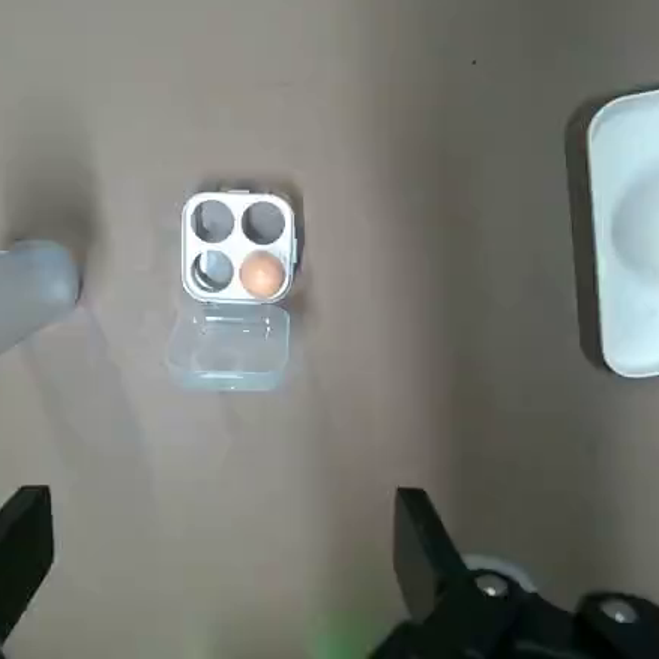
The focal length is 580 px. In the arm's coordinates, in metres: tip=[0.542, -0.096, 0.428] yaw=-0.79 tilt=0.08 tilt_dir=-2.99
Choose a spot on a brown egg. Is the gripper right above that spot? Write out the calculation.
Brown egg: pixel (263, 272)
Spot straight below the gripper: (275, 282)
Gap right in the image ≈ -0.011 m
Gap up in the image ≈ 0.008 m
Image right, in the arm's axes = (cos(yaw), sin(yaw)) = (cos(-0.79), sin(-0.79)) = (0.704, -0.710)
Image up, in the arm's axes = (-sin(yaw), cos(yaw)) = (0.710, 0.704)
Move = gap right × image right + gap up × image up = -0.011 × (0.704, -0.710) + 0.008 × (0.710, 0.704) = (-0.002, 0.013) m
New position = tip + move = (0.542, -0.096) + (-0.002, 0.013) = (0.540, -0.083) m
Length of the move = √((-0.002)² + 0.013²) = 0.013 m
Lined up (within 0.02 m)? 0.013 < 0.02, so yes
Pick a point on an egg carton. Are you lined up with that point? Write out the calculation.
Egg carton: pixel (227, 224)
Spot straight below the gripper: (275, 282)
Gap right in the image ≈ -0.047 m
Gap up in the image ≈ 0.051 m
Image right, in the arm's axes = (cos(yaw), sin(yaw)) = (cos(-0.79), sin(-0.79)) = (0.704, -0.710)
Image up, in the arm's axes = (-sin(yaw), cos(yaw)) = (0.710, 0.704)
Move = gap right × image right + gap up × image up = -0.047 × (0.704, -0.710) + 0.051 × (0.710, 0.704) = (0.003, 0.069) m
New position = tip + move = (0.542, -0.096) + (0.003, 0.069) = (0.545, -0.027) m
Length of the move = √(0.003² + 0.069²) = 0.069 m
Lined up (within 0.02 m)? 0.069 ≥ 0.02, so no
